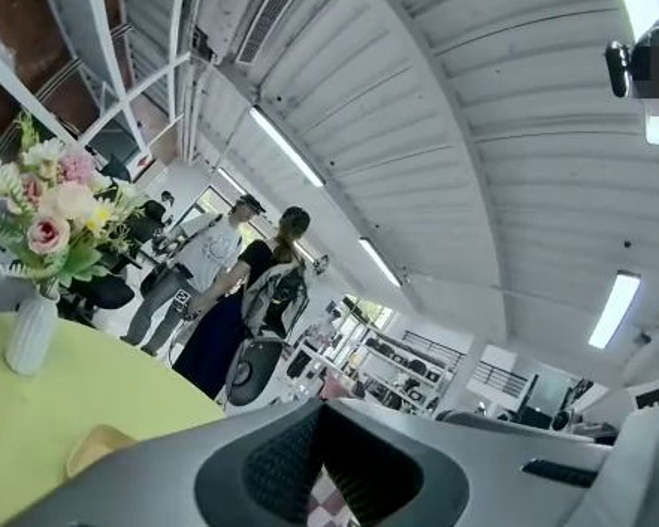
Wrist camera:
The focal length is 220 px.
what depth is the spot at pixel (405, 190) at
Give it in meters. 2.766 m
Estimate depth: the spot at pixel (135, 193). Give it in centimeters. 21.4 cm
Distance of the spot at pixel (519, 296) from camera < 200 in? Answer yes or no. yes
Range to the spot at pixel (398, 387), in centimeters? 356.8 cm
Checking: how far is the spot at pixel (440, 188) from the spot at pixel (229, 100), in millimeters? 3354 mm
